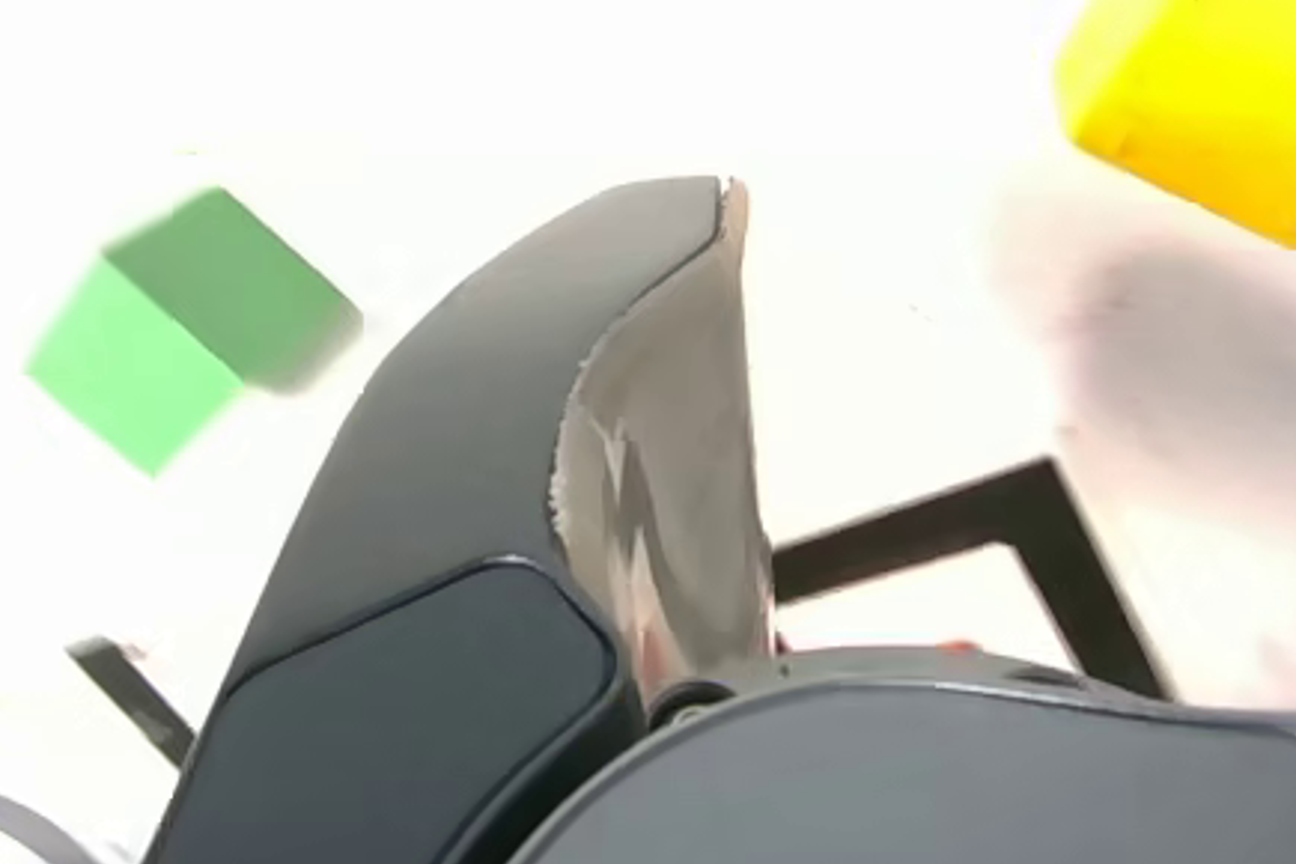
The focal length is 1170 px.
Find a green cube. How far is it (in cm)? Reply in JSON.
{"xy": [198, 311], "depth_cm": 22.8}
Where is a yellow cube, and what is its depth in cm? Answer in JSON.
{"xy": [1243, 58], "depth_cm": 16.3}
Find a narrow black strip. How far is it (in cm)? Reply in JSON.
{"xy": [99, 656], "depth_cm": 33.8}
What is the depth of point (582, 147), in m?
0.233
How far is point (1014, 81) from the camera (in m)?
0.211
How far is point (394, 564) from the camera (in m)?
0.076
